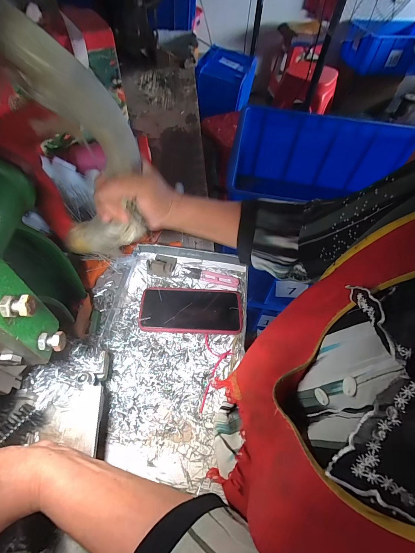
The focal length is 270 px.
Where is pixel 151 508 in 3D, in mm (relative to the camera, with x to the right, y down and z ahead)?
(-45, 186, 217)

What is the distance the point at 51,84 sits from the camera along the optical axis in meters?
0.22

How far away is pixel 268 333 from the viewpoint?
277 millimetres

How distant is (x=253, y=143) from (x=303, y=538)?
38.17 inches

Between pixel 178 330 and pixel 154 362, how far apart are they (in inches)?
2.30

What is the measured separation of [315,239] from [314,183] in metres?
0.73

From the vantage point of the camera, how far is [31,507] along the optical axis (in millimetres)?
214

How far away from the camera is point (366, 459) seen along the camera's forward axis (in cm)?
12.9

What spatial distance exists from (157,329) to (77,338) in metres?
0.11

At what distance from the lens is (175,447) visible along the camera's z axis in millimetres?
340

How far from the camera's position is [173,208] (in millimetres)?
329

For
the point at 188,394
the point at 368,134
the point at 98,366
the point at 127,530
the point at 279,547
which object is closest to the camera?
the point at 279,547

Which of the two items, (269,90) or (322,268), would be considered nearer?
(322,268)

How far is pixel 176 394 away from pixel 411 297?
30.7 centimetres

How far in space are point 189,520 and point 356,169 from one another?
3.369 ft

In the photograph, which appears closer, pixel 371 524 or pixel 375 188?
pixel 371 524

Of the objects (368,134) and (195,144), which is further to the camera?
(368,134)

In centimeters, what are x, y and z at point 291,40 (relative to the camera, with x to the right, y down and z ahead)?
(65.5, -184.5, 213.1)

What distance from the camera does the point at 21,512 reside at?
0.21 metres

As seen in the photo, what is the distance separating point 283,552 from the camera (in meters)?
0.17

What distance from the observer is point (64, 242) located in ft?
1.23

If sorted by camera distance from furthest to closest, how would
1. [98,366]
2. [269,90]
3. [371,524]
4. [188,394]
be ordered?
1. [269,90]
2. [188,394]
3. [98,366]
4. [371,524]

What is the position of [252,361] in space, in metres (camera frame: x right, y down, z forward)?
(0.048, 0.091, 0.290)
